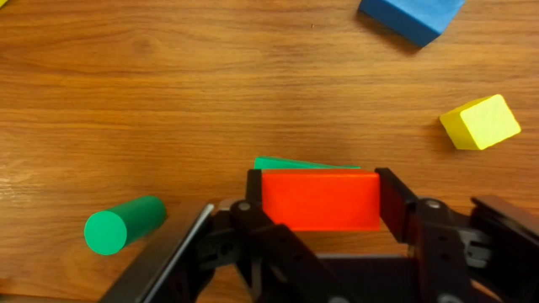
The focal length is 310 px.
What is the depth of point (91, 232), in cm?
20.7
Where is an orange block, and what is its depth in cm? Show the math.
Position in the image: (315, 199)
Opposite edges: (320, 169), (321, 230)
Span in pixels = √((321 − 320)² + (230 − 169)²) = 61 px
Physical span ≈ 3.1 cm
Distance from the camera = focal length × physical span / span in pixels = 310 × 3.1 / 61 = 15.8 cm
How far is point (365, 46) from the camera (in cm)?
24.7
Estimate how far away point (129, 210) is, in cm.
22.1
